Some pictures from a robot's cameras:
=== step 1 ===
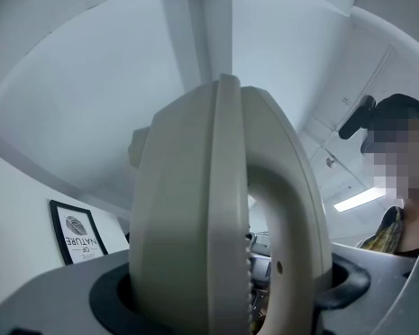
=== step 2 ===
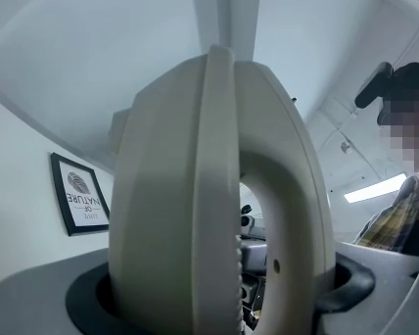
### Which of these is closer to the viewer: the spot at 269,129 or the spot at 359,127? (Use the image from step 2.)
the spot at 269,129

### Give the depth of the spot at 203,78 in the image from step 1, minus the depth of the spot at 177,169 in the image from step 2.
0.53 meters

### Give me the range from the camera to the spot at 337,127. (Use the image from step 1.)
1.28 meters

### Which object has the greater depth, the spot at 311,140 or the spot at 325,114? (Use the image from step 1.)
the spot at 311,140

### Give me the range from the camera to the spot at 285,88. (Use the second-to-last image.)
0.78 meters

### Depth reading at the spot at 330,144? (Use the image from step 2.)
1.84 meters

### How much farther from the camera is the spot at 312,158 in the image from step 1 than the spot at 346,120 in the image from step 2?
0.57 meters

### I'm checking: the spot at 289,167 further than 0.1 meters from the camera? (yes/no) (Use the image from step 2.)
no

